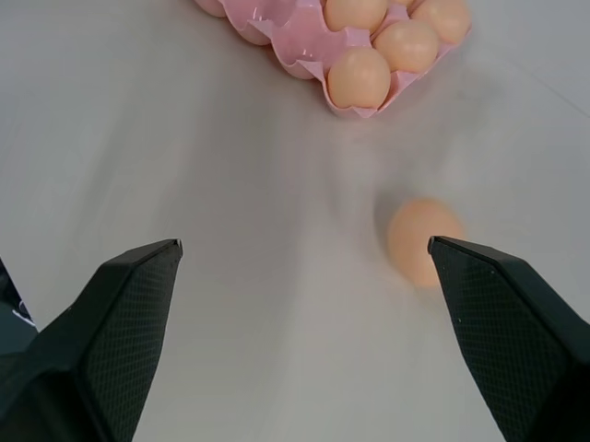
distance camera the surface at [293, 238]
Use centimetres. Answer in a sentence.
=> From the lens, the surface at [293, 238] is about 21.4 cm away.
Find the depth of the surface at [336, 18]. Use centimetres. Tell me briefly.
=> The surface at [336, 18] sits 25.4 cm from the camera.
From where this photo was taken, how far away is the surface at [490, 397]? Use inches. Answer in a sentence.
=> From where the picture was taken, the surface at [490, 397] is about 2.9 in away.
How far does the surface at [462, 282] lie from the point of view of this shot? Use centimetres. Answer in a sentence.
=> The camera is separated from the surface at [462, 282] by 8.7 cm.
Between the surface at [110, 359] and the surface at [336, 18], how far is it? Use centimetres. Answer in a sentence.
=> The direct distance between the surface at [336, 18] and the surface at [110, 359] works out to 26.2 cm.
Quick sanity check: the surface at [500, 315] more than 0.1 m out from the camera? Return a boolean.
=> False
